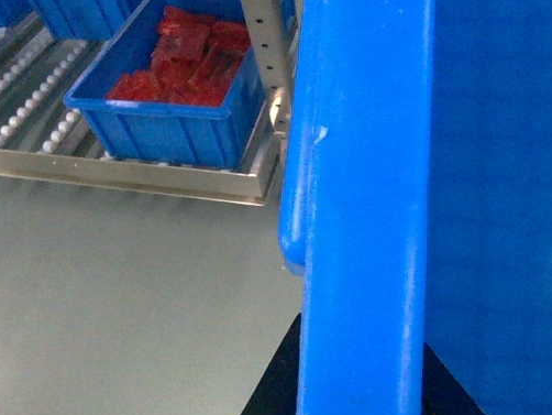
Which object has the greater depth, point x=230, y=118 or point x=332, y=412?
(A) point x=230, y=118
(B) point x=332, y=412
A
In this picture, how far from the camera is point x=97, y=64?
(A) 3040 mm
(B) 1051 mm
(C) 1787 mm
B
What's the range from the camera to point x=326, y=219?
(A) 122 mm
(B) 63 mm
B
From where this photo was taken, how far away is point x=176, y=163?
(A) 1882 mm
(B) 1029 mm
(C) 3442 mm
B
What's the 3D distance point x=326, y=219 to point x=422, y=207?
14 mm
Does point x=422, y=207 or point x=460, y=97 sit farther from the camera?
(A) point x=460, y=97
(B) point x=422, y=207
A
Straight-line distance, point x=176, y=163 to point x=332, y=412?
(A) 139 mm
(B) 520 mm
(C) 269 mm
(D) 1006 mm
D
